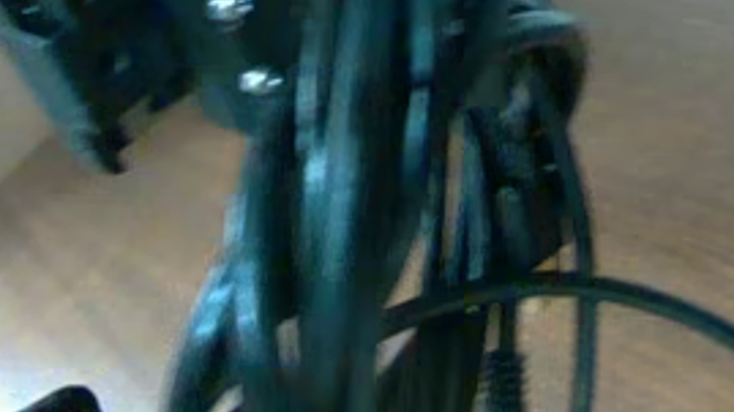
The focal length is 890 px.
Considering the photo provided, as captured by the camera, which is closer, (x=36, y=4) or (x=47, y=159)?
(x=36, y=4)

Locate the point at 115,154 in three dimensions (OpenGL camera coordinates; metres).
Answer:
(-0.058, 0.013, -0.219)

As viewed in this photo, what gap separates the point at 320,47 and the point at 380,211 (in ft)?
0.080

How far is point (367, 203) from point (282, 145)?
14 mm

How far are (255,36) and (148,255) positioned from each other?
60.8 cm

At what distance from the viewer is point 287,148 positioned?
0.114 metres

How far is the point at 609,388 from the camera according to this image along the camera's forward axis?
0.484 meters

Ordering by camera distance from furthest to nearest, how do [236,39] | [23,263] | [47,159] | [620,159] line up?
[47,159] → [23,263] → [620,159] → [236,39]

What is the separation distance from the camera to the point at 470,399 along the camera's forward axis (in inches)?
7.06

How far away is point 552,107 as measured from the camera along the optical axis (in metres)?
0.174

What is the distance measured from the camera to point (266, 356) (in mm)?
106

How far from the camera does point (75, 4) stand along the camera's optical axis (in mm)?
183

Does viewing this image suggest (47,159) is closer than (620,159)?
No

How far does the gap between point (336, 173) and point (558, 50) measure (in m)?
0.080

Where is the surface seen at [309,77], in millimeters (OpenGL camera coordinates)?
(-7, 17, -116)

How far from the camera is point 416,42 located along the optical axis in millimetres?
117

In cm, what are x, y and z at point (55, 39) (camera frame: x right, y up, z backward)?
(-6.2, 3.4, -18.8)

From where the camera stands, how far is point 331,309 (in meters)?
0.106

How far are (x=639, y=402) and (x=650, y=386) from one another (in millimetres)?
11

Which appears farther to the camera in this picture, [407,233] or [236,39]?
[236,39]

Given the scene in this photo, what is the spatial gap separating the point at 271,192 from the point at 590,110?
0.545m

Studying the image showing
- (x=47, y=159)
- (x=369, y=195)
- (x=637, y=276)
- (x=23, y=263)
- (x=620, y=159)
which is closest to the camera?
(x=369, y=195)

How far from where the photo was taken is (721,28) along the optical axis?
60.8 centimetres
